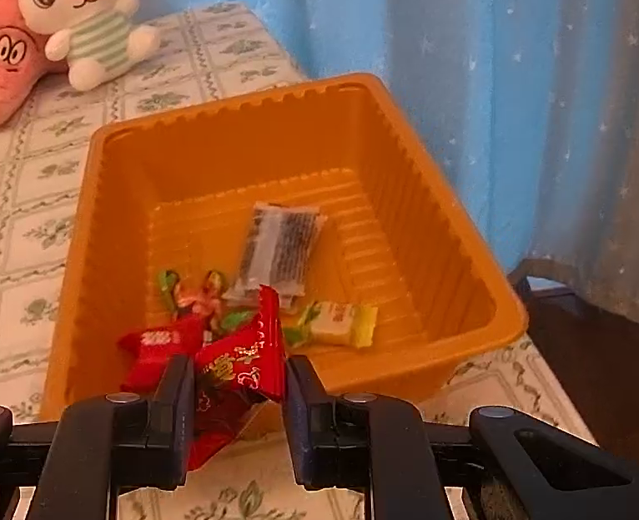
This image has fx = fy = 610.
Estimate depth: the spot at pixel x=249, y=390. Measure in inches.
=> 5.2 in.
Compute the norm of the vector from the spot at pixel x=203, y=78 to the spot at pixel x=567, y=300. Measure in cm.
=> 104.9 cm.
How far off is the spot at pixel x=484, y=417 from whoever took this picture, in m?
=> 0.091 m.
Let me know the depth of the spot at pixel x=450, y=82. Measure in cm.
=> 95.0 cm.
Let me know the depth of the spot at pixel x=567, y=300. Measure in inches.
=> 53.6 in.
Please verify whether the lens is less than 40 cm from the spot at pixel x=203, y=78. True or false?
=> False.
